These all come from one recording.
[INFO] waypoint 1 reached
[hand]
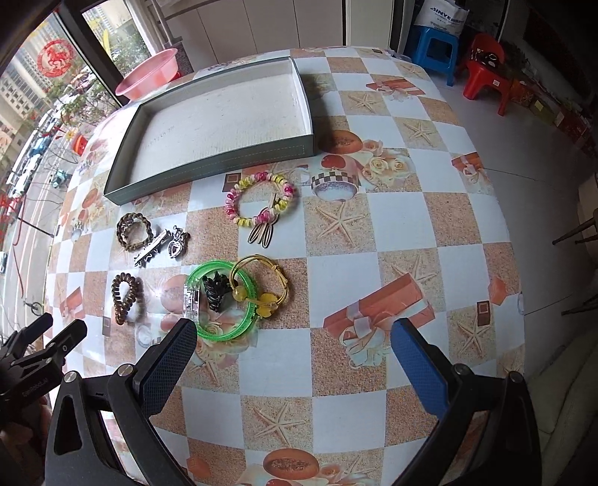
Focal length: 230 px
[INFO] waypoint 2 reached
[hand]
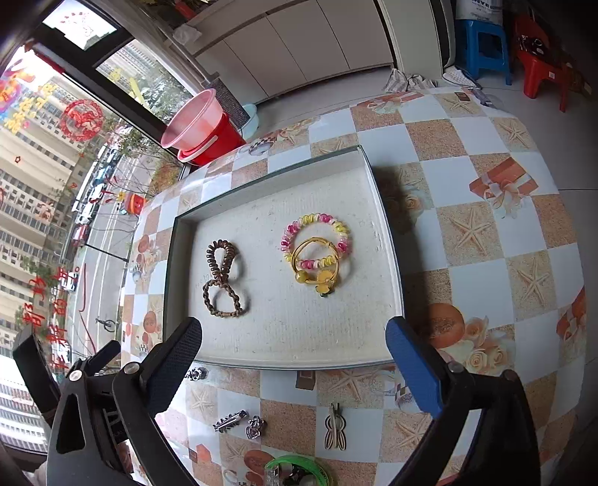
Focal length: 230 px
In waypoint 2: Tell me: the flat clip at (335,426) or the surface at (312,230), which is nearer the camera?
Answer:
The flat clip at (335,426).
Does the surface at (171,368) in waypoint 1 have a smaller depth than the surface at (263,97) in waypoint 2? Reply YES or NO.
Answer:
YES.
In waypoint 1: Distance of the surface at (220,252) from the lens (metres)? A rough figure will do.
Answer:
0.22 m.
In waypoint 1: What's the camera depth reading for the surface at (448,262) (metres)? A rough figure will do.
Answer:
0.19 m.
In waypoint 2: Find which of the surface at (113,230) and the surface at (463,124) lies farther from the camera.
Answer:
The surface at (113,230).
